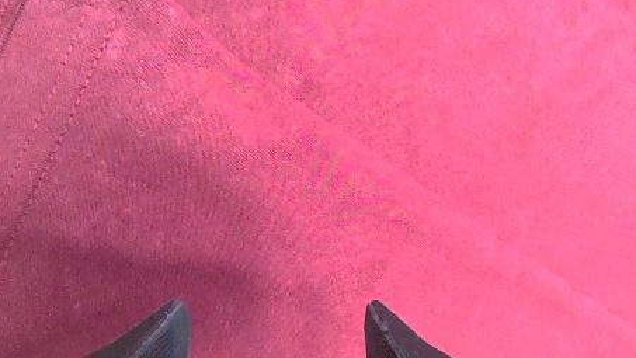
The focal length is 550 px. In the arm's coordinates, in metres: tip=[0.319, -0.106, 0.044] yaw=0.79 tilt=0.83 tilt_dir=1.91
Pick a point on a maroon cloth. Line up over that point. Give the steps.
Maroon cloth: pixel (273, 115)
Spot straight below the gripper: (237, 292)
Gap right in the picture ≈ 0.012 m
Gap up in the picture ≈ 0.055 m
Picture right, in the arm's axes = (cos(yaw), sin(yaw)) = (cos(0.79), sin(0.79)) = (0.704, 0.710)
Picture up, in the arm's axes = (-sin(yaw), cos(yaw)) = (-0.710, 0.704)
Move = gap right * picture right + gap up * picture up = 0.012 * (0.704, 0.710) + 0.055 * (-0.710, 0.704) = (-0.031, 0.047) m
New position = tip + move = (0.319, -0.106) + (-0.031, 0.047) = (0.288, -0.059) m
Length of the move = sqrt((-0.031)^2 + 0.047^2) = 0.056 m
Already lined up (within 0.02 m)? 0.056 >= 0.02, so no
